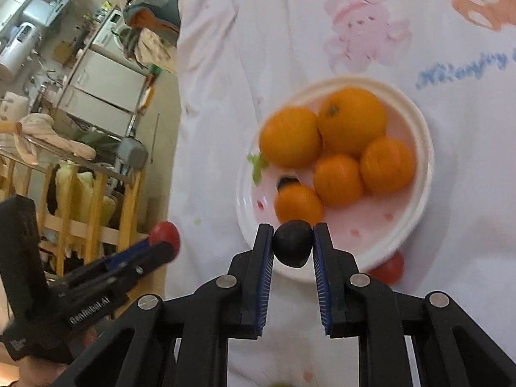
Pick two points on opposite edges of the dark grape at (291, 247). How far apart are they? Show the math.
Real span ≈ 2.2 cm
Edge pixels: (285, 265), (300, 221)
Apparent span = sqrt((300 - 285)^2 + (265 - 221)^2) = 46 px
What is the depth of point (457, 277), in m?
0.15
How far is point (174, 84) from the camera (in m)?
1.83
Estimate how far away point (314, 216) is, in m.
0.22
